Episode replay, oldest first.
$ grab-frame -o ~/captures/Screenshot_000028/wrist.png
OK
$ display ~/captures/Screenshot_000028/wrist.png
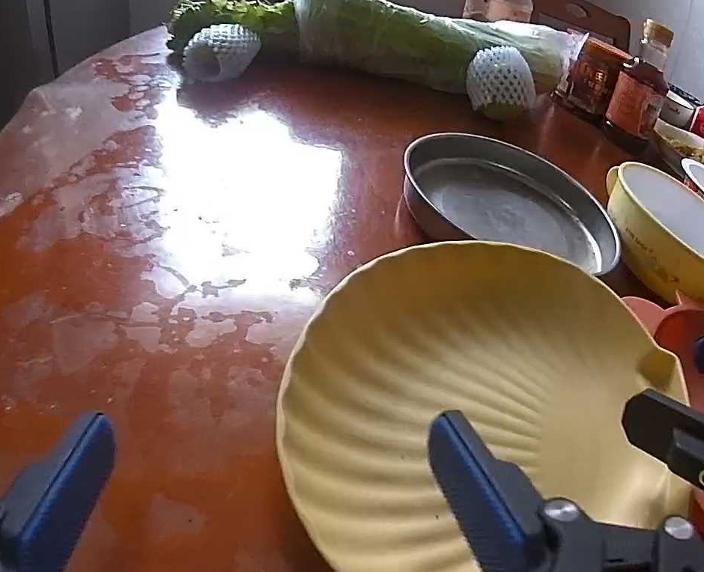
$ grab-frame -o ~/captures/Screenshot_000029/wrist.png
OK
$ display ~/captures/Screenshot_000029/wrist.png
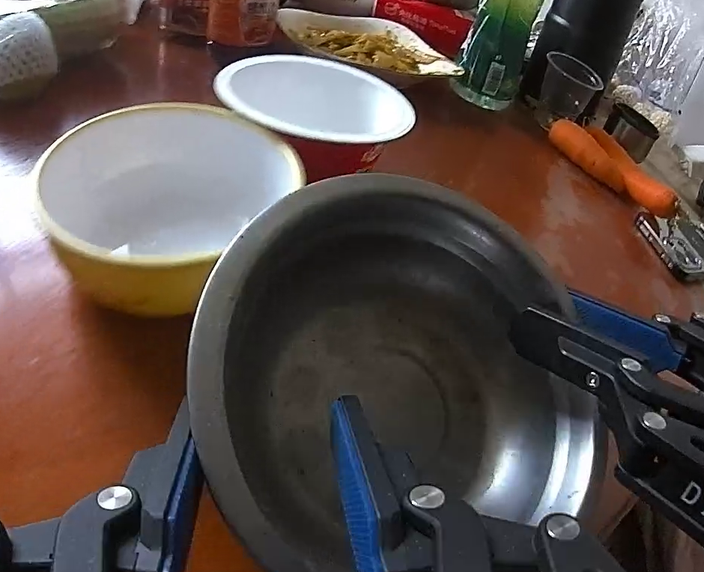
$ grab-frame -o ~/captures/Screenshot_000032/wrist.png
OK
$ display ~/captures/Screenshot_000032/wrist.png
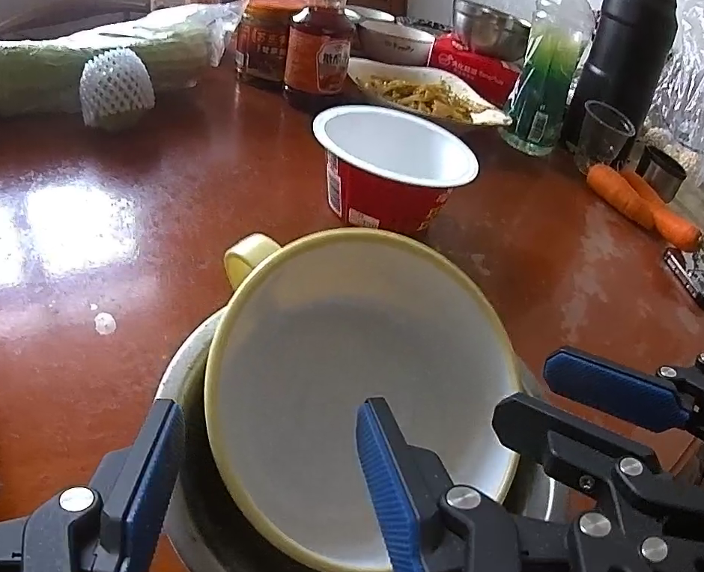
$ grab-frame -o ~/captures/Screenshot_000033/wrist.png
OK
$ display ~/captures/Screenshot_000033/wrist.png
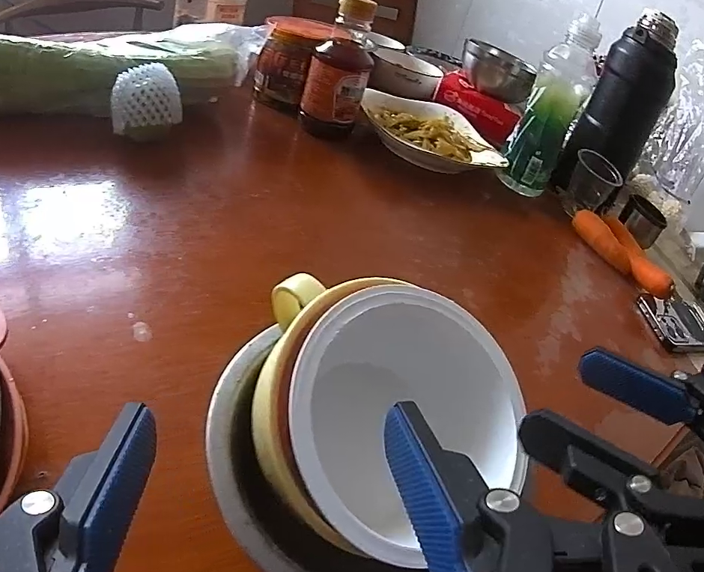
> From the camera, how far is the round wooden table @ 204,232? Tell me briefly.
It's 30.0 centimetres away.
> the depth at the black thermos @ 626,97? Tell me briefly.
It's roughly 47.2 centimetres from the lens.
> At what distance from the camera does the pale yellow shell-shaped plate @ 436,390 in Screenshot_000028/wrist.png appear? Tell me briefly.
The pale yellow shell-shaped plate @ 436,390 in Screenshot_000028/wrist.png sits about 16.0 centimetres away.
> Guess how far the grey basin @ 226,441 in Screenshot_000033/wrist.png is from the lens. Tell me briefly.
Depth: 15.5 centimetres.
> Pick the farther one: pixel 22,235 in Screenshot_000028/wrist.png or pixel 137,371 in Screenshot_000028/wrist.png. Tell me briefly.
My answer is pixel 22,235 in Screenshot_000028/wrist.png.
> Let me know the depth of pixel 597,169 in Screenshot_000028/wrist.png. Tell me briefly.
About 37.3 centimetres from the camera.
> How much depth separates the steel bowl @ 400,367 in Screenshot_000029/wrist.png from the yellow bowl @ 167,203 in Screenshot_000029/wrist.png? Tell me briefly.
The yellow bowl @ 167,203 in Screenshot_000029/wrist.png is farther by 3.8 centimetres.
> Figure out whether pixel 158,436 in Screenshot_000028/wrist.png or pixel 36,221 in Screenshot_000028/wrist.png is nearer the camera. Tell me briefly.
Pixel 158,436 in Screenshot_000028/wrist.png is closest.
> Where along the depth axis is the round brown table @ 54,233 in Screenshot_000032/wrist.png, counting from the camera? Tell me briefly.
Depth: 23.5 centimetres.
